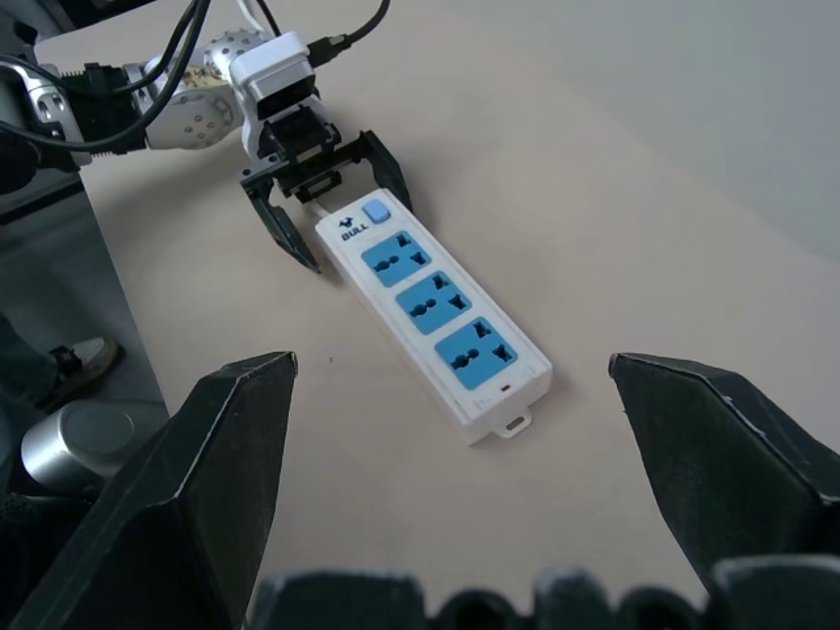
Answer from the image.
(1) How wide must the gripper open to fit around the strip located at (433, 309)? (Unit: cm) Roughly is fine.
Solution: 6 cm
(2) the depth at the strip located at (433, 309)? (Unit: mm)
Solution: 288 mm
